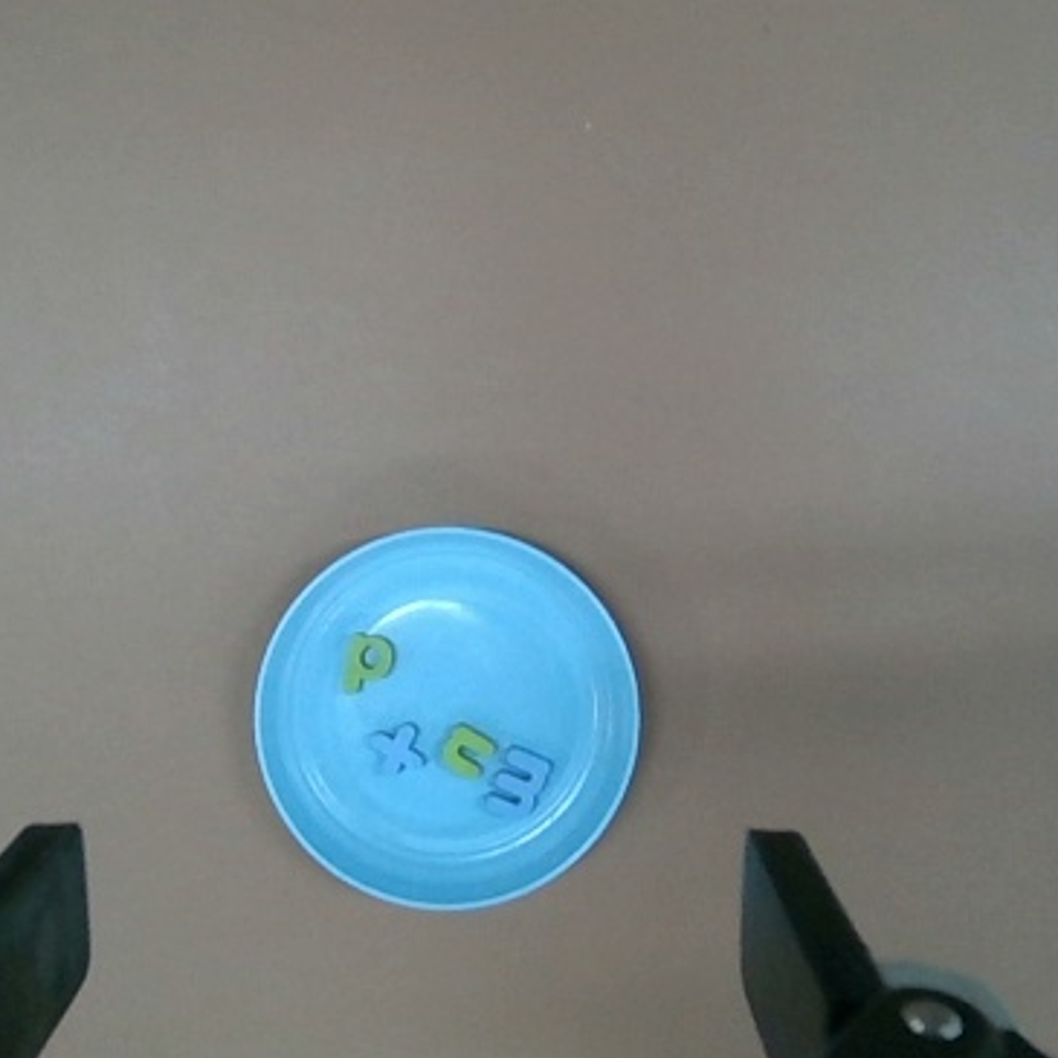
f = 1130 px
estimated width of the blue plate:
198 mm
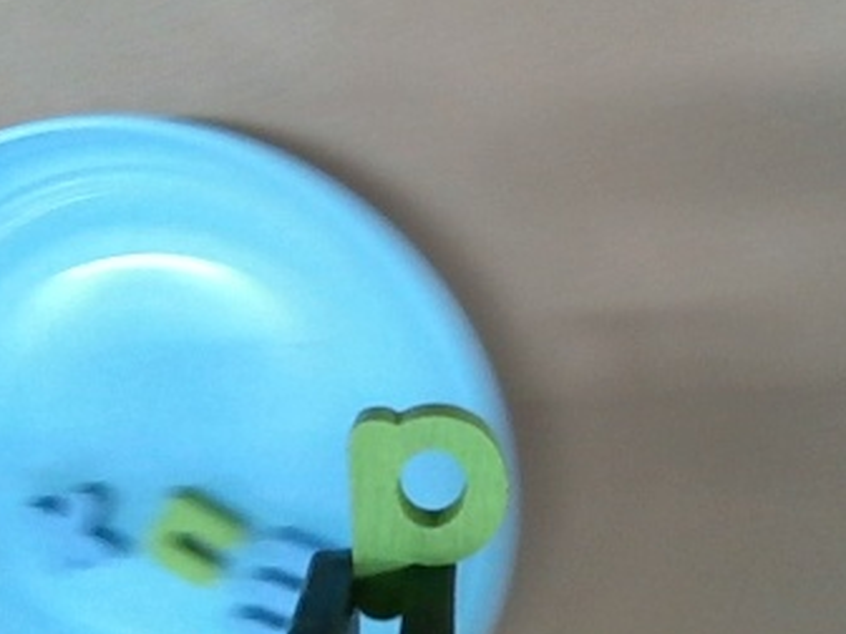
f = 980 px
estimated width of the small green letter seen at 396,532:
24 mm
